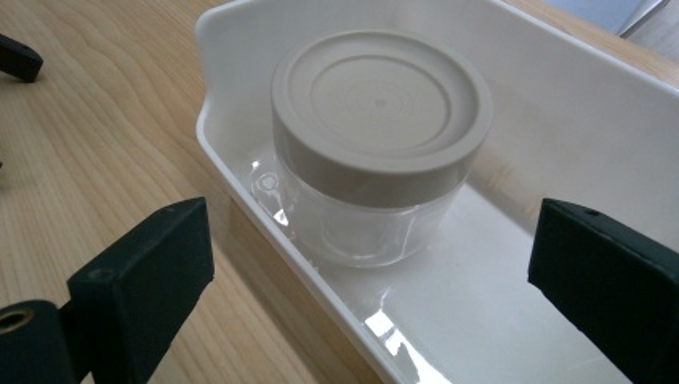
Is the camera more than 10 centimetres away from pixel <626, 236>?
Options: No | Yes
No
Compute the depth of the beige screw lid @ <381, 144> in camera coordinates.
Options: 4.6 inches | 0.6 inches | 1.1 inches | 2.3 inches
4.6 inches
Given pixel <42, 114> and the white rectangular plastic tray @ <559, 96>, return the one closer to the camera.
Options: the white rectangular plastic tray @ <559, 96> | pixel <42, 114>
the white rectangular plastic tray @ <559, 96>
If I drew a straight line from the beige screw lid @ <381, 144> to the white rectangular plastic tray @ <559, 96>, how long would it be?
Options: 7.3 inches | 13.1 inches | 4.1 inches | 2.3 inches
4.1 inches
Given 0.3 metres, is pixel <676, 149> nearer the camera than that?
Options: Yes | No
Yes
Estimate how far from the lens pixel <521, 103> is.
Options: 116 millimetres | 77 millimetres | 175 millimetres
175 millimetres
